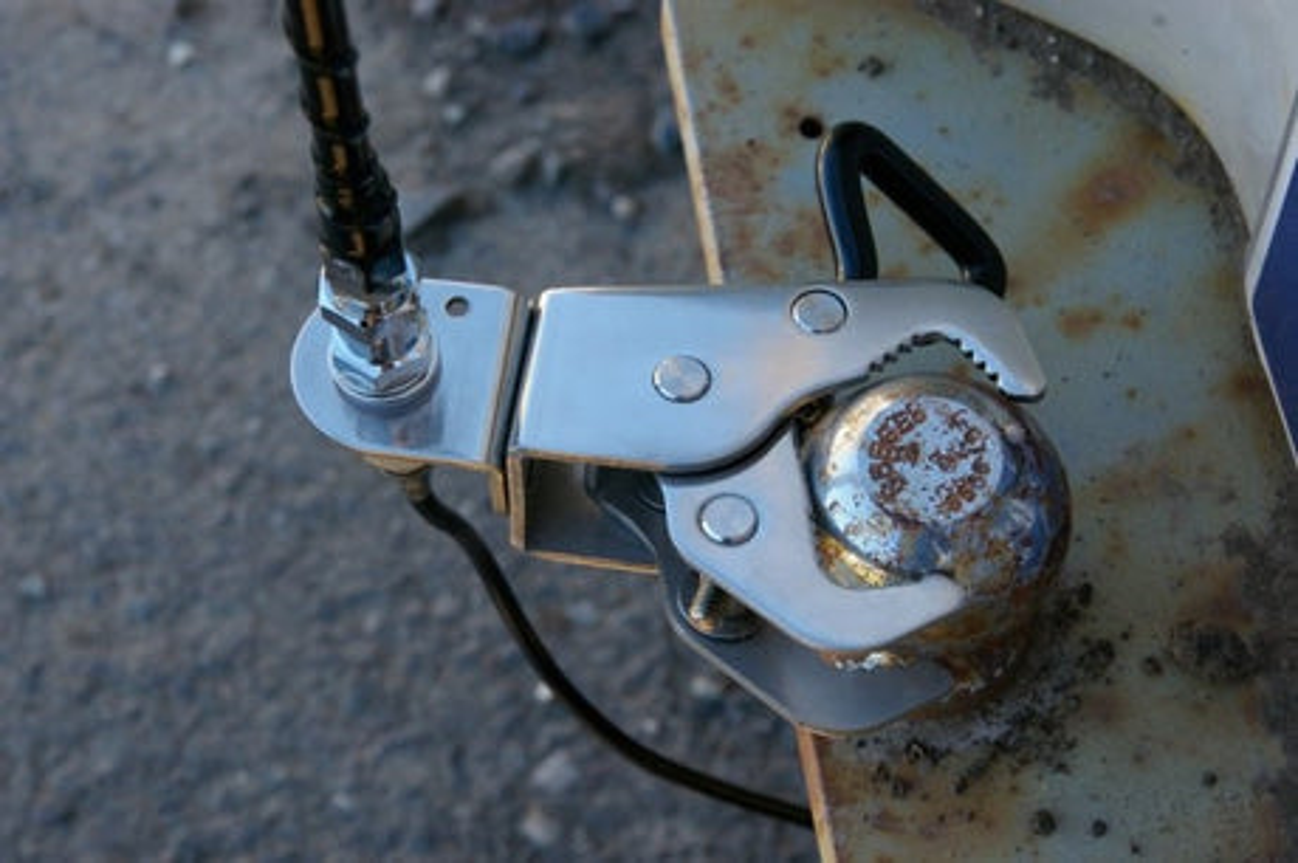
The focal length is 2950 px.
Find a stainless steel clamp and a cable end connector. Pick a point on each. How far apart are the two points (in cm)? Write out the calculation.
Stainless steel clamp: at (729, 461), depth ≈ 52.9 cm
Cable end connector: at (376, 334), depth ≈ 53.1 cm
Difference across the image ≈ 6.7 cm
Depth difference = 53.1 - 52.9 = 0.2 cm
Total distance = sqrt(difference across the image^2 + depth difference^2) = sqrt(6.7^2 + 0.2^2) = 6.7 cm
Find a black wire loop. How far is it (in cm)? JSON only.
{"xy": [562, 681], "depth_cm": 71.0}
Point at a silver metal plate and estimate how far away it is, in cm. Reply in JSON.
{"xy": [740, 365], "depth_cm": 53.5}
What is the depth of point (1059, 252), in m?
0.60
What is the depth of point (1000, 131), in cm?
61.5
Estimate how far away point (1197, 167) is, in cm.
60.9
